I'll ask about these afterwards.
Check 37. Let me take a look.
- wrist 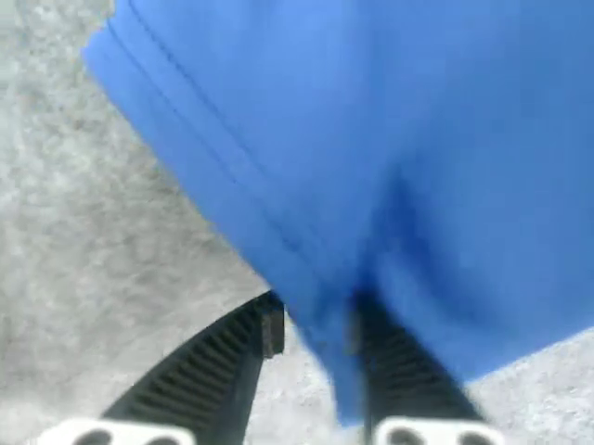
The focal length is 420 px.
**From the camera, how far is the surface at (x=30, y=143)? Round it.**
6 inches.

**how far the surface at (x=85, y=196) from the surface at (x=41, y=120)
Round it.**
1 inch.

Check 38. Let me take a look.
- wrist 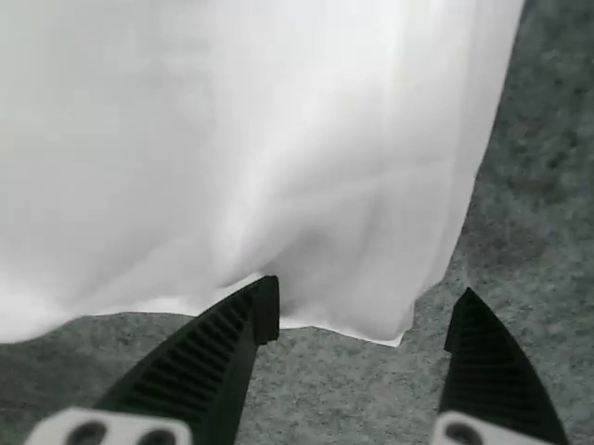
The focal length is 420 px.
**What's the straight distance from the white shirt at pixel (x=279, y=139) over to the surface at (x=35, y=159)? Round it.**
3 inches.

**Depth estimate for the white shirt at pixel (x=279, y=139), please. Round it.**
4 inches.

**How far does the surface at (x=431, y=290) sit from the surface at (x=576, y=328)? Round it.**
2 inches.

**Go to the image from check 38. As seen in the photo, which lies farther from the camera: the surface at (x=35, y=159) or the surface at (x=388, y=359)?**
The surface at (x=388, y=359).

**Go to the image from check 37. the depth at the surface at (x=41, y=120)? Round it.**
6 inches.

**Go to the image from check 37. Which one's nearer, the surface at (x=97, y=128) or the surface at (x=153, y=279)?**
The surface at (x=97, y=128).

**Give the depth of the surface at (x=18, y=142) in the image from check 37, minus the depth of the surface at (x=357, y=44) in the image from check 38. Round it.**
2 inches.

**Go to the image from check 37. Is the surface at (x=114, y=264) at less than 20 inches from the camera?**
Yep.

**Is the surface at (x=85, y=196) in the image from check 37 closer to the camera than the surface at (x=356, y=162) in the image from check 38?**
Nope.

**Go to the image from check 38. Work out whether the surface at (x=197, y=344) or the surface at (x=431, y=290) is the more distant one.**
The surface at (x=431, y=290).

